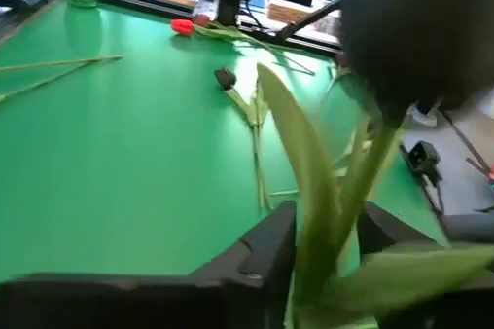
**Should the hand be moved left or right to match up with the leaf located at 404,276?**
right

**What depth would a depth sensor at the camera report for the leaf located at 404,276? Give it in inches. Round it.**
3 inches

